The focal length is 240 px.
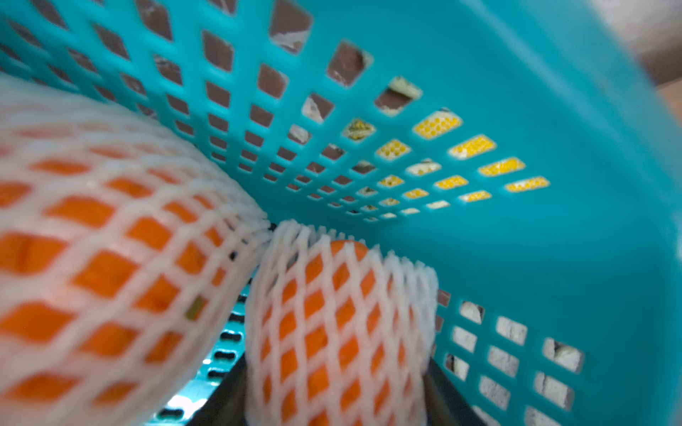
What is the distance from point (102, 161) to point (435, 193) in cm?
9.0

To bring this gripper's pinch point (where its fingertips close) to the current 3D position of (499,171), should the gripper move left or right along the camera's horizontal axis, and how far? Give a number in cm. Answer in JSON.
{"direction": "right", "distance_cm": 4.0}

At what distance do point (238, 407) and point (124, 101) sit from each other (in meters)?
0.085

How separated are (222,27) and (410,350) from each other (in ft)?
0.271

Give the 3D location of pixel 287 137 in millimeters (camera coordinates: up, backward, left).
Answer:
(20, -68, 13)

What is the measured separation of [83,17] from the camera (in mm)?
48

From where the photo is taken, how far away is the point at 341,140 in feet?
0.207

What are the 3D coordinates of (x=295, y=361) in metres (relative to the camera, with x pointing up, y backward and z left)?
(-0.035, -0.060, 0.010)

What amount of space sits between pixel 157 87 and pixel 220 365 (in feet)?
0.364

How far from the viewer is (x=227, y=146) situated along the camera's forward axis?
7.9cm

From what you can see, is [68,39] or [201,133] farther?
[201,133]

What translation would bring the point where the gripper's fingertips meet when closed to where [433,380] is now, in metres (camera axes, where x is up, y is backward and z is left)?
(0.008, 0.030, -0.027)

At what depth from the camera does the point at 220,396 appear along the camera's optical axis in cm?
6.1

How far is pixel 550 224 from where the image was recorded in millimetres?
65

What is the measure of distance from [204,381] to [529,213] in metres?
0.144

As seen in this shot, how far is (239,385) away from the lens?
6.5cm

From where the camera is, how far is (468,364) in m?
0.091

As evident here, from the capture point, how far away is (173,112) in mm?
69

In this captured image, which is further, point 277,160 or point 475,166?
point 277,160

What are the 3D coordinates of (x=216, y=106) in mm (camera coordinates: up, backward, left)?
(27, -64, 31)

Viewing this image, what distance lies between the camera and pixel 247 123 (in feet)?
0.217

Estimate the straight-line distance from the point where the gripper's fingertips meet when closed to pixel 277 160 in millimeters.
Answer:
72
